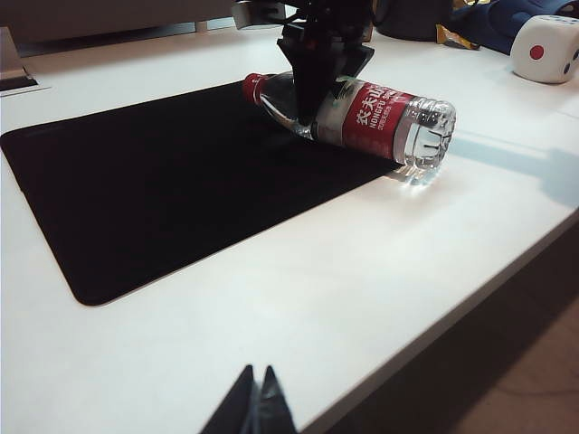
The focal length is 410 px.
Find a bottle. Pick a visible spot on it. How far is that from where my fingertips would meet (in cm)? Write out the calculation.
Where the fingertips would meet: at (257, 382), depth ~ 9.5 cm
Bottle: at (386, 122), depth ~ 36.4 cm
Forward = object depth - fingertip depth = 36.4 - 9.5 = 26.9 cm
Right of the fingertips ~ 8.8 cm
Down from the fingertips ~ -12.3 cm
Distance = sqrt(forward**2 + right**2 + down**2) = sqrt(26.9**2 + 8.8**2 + (-12.3)**2) = 30.9 cm
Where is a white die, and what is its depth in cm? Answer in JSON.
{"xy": [545, 45], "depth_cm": 59.8}
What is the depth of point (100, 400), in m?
0.21
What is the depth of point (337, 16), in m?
0.36
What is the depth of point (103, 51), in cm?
66.8
